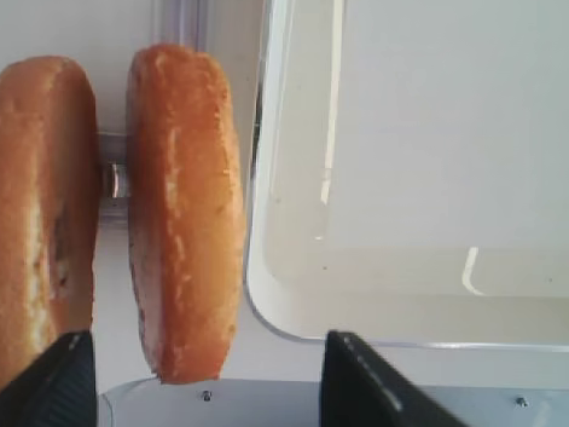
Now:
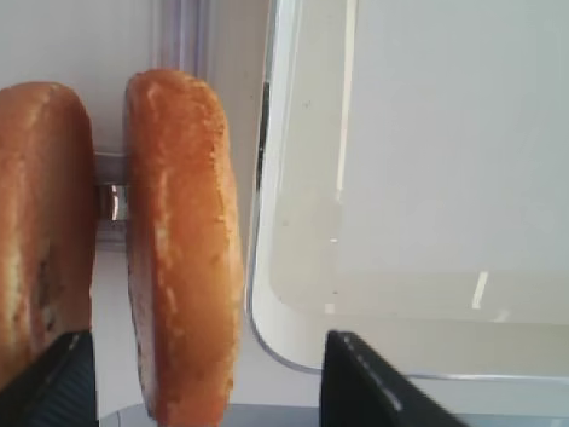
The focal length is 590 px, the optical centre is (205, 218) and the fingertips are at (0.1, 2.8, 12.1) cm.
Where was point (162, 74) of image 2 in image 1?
[168, 46]
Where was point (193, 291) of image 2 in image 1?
[200, 239]
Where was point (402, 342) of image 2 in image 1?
[391, 314]
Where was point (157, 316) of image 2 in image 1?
[165, 265]
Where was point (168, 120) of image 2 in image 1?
[175, 85]
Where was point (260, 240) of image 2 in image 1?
[254, 219]
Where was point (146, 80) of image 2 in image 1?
[154, 51]
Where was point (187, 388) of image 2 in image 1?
[192, 333]
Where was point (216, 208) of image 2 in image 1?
[221, 163]
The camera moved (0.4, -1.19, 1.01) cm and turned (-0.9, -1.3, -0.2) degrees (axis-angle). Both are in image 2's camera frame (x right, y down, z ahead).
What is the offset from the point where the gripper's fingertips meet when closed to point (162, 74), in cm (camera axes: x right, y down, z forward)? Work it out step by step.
In image 1: (168, 46)
Lens distortion: small
With the camera's turn undone = (168, 46) rotated by (0.9, 1.3, 0.2) degrees = (182, 36)
Shift in y = 36 - 74 = -38 px
Pixels from centre = 36 - 218 = -182 px
Depth = (focal length * move down - pixels from centre * move ahead) / shift = (590 * (-1.19) - (-182) * 1.01) / (-38) = (-702.1 - (-183.82)) / (-38) = -518.28 / (-38) = 13.6 cm
Right of the camera = (x - centre x) * depth / focal length = (162 - 205) * 13.6 / 590 = -1.0 cm
Down from the camera = (y - centre y) * depth / focal length = (74 - 218) * 13.6 / 590 = -3.3 cm
Offset = (right, down, depth) - fingertips = (-1.0, -3.3, 13.6) - (0.1, 2.8, 12.1) = (-1.1, -6.1, 1.5) cm
Between the fingers? no
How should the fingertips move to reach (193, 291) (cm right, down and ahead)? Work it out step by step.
In image 1: (200, 239)
Lens distortion: small
With the camera's turn undone = (200, 239) rotated by (0.9, 1.3, 0.2) degrees = (213, 230)
Shift in y = 230 - 291 = -61 px
Pixels from centre = 230 - 218 = 12 px
Depth = (focal length * move down - pixels from centre * move ahead) / shift = (590 * (-1.19) - 12 * 1.01) / (-61) = (-702.1 - 12.12) / (-61) = -714.22 / (-61) = 11.7 cm
Right of the camera = (x - centre x) * depth / focal length = (193 - 205) * 11.7 / 590 = -0.2 cm
Down from the camera = (y - centre y) * depth / focal length = (291 - 218) * 11.7 / 590 = 1.4 cm
Offset = (right, down, depth) - fingertips = (-0.2, 1.4, 11.7) - (0.1, 2.8, 12.1) = (-0.3, -1.4, -0.4) cm
Between the fingers? maybe
